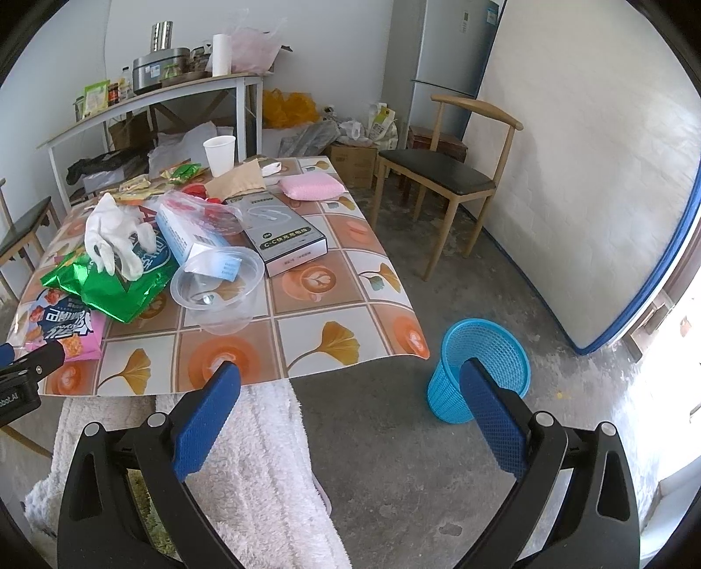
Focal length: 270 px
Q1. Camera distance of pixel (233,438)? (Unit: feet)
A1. 0.6 ft.

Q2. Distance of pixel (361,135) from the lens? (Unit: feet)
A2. 4.8 ft.

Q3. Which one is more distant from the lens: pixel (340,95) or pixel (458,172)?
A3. Pixel (340,95).

